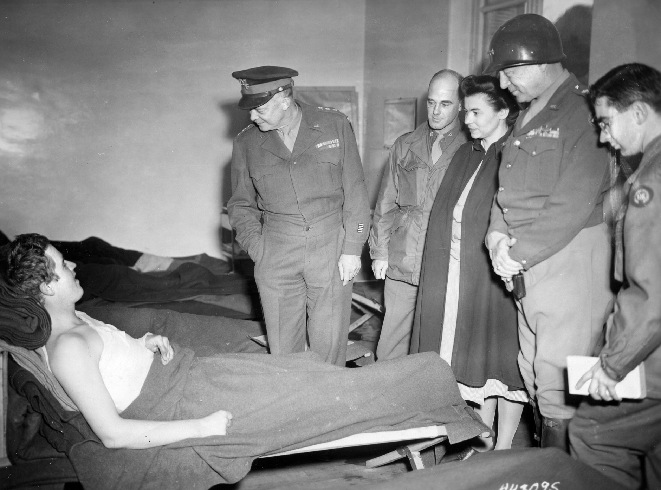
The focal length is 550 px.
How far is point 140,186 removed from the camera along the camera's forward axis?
6183 millimetres

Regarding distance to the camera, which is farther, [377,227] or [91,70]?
[91,70]

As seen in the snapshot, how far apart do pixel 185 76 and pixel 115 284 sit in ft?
9.19

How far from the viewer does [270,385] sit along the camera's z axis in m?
2.13

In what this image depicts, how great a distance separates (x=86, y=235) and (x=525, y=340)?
5.21m

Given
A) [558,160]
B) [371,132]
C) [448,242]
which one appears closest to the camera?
[558,160]

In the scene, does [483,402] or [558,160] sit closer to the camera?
[558,160]

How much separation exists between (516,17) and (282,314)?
1.79 meters

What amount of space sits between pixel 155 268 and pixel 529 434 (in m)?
3.57

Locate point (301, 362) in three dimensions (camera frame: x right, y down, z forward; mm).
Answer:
(-121, 490, 2292)

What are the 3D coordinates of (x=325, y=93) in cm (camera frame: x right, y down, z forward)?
(-6, -170, 617)

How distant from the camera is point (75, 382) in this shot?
1836 mm

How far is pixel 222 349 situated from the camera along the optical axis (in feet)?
11.5

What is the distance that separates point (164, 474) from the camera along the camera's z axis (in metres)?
1.90

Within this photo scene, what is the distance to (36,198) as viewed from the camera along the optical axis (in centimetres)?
596

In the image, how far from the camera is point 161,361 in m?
2.20

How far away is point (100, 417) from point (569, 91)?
212 centimetres

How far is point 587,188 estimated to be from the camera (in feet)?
6.83

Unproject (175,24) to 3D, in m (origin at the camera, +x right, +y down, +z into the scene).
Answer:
(-1.70, -2.42, 6.02)

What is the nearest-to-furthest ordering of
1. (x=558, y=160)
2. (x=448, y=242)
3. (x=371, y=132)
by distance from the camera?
(x=558, y=160) → (x=448, y=242) → (x=371, y=132)

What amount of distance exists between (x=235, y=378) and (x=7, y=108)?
17.0 feet

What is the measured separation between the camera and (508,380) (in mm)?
2538
